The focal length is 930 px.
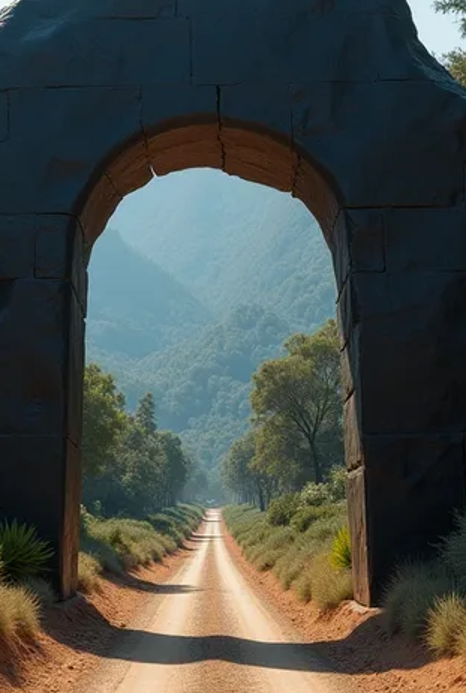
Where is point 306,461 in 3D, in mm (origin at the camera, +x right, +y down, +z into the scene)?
(4909, 7668, 61567)

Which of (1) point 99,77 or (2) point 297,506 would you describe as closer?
(1) point 99,77

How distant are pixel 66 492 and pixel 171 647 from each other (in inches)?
128

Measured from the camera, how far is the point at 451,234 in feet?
49.6

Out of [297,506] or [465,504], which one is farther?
[297,506]

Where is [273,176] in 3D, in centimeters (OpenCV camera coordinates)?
(78, -327, 1822)

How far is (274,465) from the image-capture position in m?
63.8

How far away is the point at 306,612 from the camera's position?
17772mm

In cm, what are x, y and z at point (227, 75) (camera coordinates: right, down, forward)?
(-10, -455, 1604)

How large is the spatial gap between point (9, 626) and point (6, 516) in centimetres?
415

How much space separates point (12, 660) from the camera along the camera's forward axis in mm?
10125

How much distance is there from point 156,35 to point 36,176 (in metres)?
3.22

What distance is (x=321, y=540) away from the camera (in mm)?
24413

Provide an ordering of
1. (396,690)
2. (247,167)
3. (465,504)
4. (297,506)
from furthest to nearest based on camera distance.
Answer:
(297,506)
(247,167)
(465,504)
(396,690)

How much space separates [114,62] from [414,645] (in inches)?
423

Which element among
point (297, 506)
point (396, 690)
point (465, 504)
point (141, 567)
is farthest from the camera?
point (297, 506)

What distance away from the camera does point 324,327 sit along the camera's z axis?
195ft

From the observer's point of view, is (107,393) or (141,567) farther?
(107,393)

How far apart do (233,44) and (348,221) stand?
3728 mm

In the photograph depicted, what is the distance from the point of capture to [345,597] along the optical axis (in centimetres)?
1588

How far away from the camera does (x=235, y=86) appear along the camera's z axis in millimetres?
16010

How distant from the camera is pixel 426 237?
49.6 feet

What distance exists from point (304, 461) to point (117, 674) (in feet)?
169
